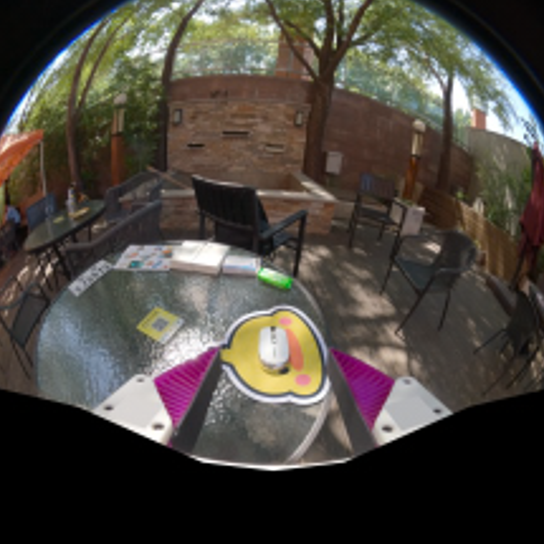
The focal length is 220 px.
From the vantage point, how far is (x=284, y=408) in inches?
12.45

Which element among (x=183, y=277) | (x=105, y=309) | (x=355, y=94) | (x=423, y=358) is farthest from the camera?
(x=355, y=94)

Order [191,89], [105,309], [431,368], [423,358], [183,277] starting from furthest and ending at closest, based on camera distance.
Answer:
[191,89], [423,358], [431,368], [183,277], [105,309]

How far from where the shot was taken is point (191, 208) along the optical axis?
2.340 m

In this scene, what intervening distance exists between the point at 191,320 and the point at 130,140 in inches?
146.72

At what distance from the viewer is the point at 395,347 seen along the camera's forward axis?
1.284 metres

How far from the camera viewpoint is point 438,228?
391.4 centimetres

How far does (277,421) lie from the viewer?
0.296 metres

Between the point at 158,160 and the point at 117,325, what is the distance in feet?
13.083

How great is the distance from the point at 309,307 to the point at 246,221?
70.0 centimetres

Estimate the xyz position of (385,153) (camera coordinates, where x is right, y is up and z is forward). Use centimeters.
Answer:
(259.6, 271.2, 401.6)

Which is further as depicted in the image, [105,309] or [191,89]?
[191,89]

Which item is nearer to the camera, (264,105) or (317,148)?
(264,105)

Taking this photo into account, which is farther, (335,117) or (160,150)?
(335,117)

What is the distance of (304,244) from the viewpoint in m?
2.383

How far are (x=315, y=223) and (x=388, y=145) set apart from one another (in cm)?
337.9

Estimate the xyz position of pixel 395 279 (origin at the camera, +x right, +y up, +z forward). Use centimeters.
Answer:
(125.0, -7.8, 198.7)

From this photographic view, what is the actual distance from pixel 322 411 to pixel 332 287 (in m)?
1.549

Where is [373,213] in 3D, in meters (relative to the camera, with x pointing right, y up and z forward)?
(1.191, 0.684, 2.354)

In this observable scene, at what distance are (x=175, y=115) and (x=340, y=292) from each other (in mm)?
4028

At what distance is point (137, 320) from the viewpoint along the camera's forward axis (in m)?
0.432

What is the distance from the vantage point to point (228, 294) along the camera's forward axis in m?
0.543

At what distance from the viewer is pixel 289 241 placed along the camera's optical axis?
1514mm
